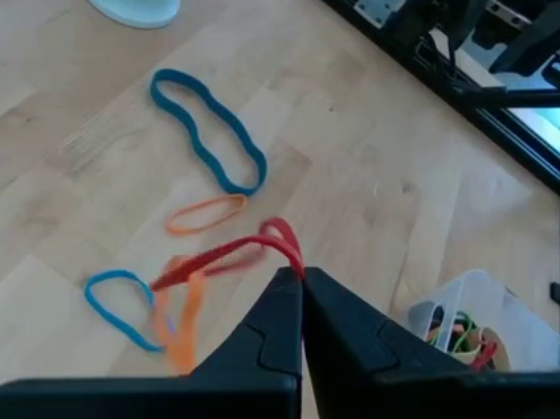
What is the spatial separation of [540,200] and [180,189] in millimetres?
566

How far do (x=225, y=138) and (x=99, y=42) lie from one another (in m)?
0.153

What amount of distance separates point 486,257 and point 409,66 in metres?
0.305

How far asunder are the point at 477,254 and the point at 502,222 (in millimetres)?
90

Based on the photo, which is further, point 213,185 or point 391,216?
point 391,216

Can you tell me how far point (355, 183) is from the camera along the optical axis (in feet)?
1.607

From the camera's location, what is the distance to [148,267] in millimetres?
333

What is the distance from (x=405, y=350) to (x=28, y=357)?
0.283 meters

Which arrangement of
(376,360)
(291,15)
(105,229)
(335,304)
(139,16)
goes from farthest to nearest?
1. (291,15)
2. (139,16)
3. (105,229)
4. (335,304)
5. (376,360)

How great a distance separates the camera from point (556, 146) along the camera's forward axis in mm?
718

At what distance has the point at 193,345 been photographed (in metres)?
0.323

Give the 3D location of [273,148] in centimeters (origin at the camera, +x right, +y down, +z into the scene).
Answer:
(-0.8, -6.4, 45.3)

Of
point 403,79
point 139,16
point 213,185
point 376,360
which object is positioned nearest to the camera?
point 376,360

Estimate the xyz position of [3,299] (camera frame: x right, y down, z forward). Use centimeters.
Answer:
(-18.5, 6.0, 27.5)

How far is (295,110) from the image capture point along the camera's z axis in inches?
19.58

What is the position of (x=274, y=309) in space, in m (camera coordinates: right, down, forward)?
(-0.001, 0.019, 0.080)

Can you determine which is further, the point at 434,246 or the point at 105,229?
the point at 434,246

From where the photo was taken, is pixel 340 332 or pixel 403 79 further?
pixel 403 79

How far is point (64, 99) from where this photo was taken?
0.361m

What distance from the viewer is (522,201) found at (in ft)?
2.111

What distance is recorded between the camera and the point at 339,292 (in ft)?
0.295

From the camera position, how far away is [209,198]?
1.273 feet

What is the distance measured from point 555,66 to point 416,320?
10.32 inches
